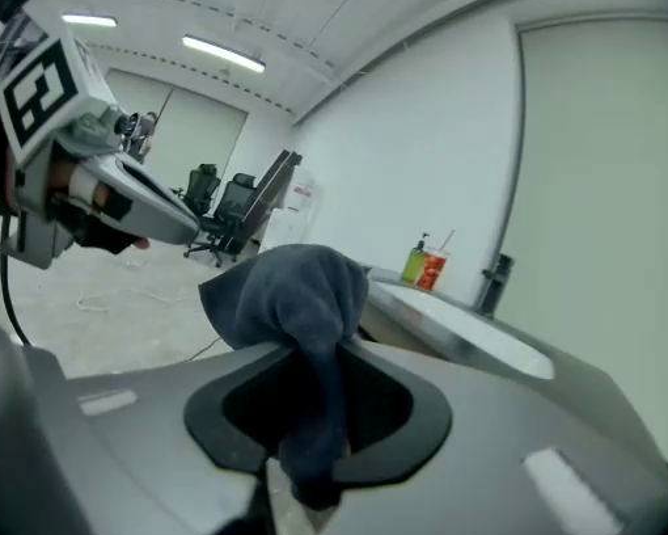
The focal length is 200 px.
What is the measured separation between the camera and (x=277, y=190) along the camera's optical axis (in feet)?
8.600

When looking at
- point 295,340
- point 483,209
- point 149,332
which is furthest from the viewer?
point 149,332

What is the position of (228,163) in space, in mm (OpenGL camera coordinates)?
(-2050, 1979, -3162)

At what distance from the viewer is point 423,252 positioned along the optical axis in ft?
2.196

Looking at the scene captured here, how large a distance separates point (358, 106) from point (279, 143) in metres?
2.530

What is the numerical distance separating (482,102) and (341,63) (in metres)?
2.109

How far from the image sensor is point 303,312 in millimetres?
99

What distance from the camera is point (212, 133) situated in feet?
9.386

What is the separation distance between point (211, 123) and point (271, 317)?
448.8cm

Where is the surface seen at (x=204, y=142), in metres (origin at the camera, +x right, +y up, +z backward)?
(-2.495, 2.350, -2.863)

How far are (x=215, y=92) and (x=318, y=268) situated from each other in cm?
462.5

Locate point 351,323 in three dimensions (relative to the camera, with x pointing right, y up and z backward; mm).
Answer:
(10, -31, -110)

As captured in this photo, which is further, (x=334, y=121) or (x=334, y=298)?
(x=334, y=121)

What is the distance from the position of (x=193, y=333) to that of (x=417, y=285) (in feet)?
3.983

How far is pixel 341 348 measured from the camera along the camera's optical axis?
99mm

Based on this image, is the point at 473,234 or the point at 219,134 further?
the point at 219,134

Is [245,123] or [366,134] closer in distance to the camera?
[366,134]

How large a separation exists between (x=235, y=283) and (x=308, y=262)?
53 millimetres

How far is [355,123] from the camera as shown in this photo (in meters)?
1.520

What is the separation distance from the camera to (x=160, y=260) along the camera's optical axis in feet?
5.125

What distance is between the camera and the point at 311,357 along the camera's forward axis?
0.317 feet

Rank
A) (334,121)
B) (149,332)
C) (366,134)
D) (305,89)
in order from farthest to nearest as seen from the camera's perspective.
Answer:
(305,89) → (334,121) → (366,134) → (149,332)

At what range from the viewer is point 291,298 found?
100mm
